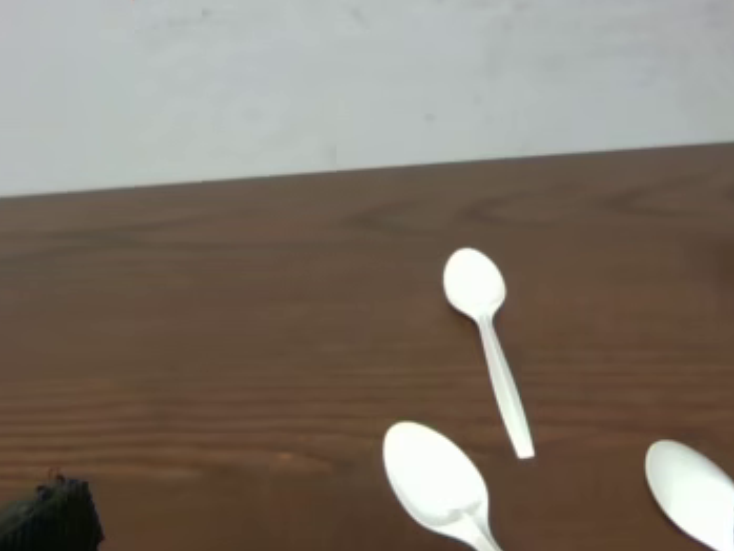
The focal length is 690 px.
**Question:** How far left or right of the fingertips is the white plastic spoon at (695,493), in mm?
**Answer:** right by 122 mm

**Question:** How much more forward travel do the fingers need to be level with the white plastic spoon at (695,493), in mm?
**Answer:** 147 mm

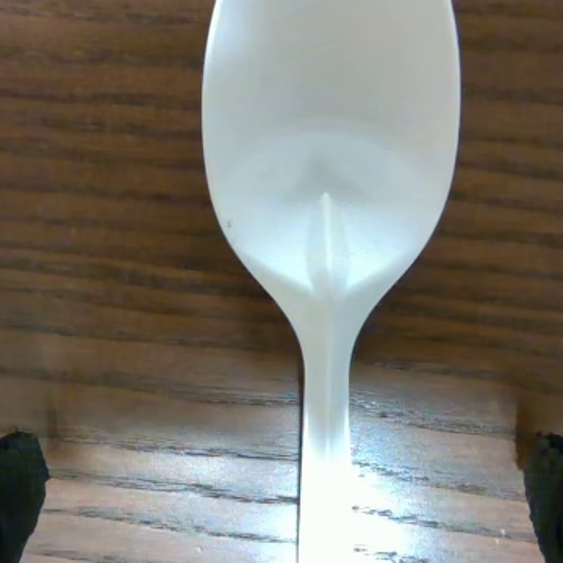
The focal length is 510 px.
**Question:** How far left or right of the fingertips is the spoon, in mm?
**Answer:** right by 9 mm

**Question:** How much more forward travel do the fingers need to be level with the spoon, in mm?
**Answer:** 11 mm

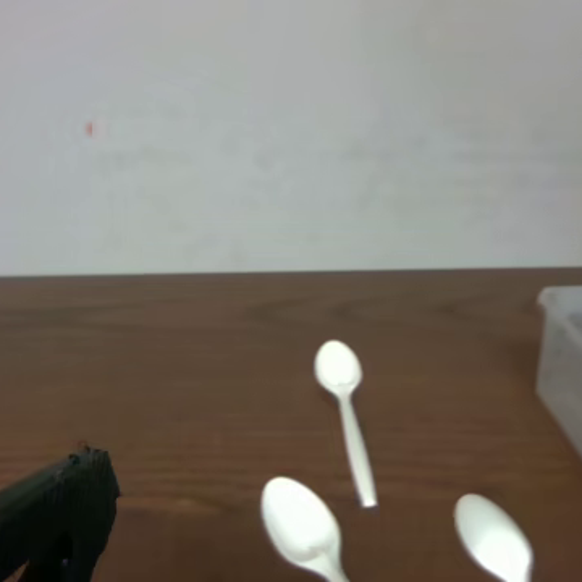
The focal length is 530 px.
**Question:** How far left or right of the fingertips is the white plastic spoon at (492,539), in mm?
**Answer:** right by 80 mm

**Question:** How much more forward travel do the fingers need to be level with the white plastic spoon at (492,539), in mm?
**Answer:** 138 mm

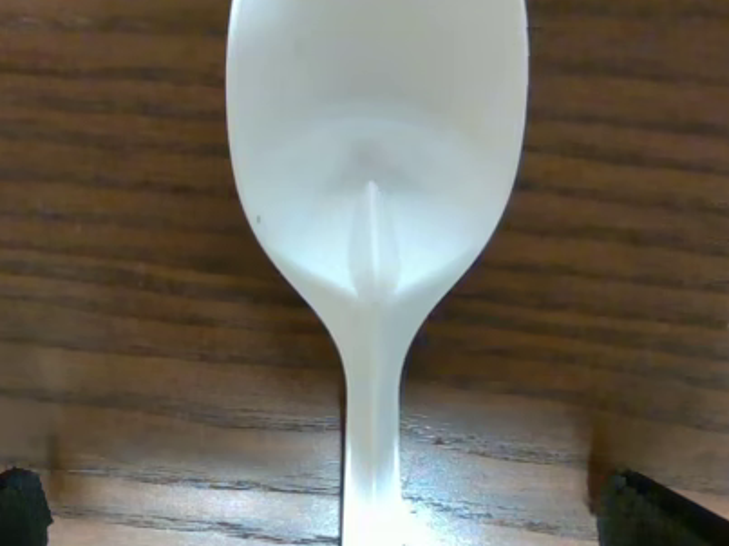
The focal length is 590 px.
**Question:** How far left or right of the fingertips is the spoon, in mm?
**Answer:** right by 9 mm

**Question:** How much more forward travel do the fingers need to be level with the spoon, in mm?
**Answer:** 10 mm

